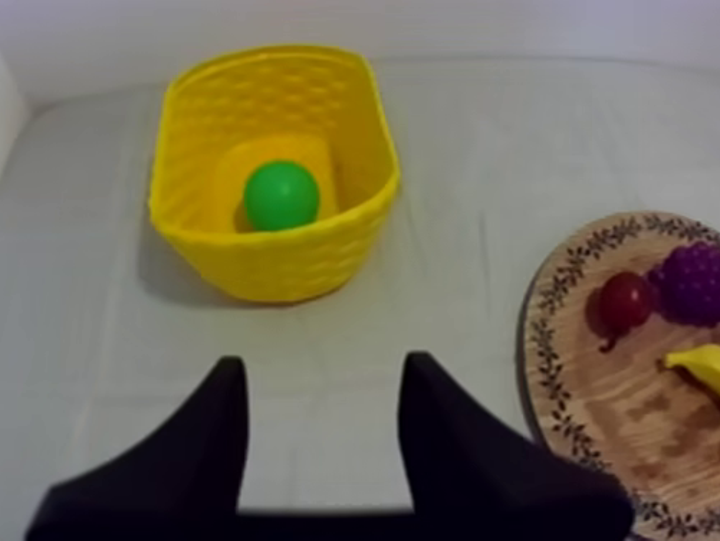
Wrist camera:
distance from the green pear seen at [283, 194] to the yellow basket seen at [265, 265]? Answer in a sentence.
Answer:
My estimate is 7.9 centimeters.
From where this photo was taken, how far away is the small red fruit seen at [624, 299]? Answer in a sentence.
Answer:
It's about 42.1 centimeters away.
Find the distance between the green pear seen at [283, 194] and the camera. Answer in a sentence.
Answer:
I'd estimate 46.6 centimeters.
Of the board seen at [617, 410] and point [322, 180], which has the smaller depth? Tell me briefly.
Answer:
The board seen at [617, 410], it seems.
Work out how far point [668, 310] is from the camera's viewpoint. Answer in a sentence.
Answer:
It's roughly 45.2 centimeters from the lens.
Nearer to camera: the yellow basket seen at [265, 265], or point [400, 297]? Answer in a sentence.
Answer:
That would be the yellow basket seen at [265, 265].
Are the camera and point [301, 292] separated by more than 82 centimeters? Answer yes or no.
Answer:
no
Tell me how far it is between the small red fruit seen at [624, 299] and point [658, 229]. Tell me briefly.
Answer:
Close to 13.4 centimeters.
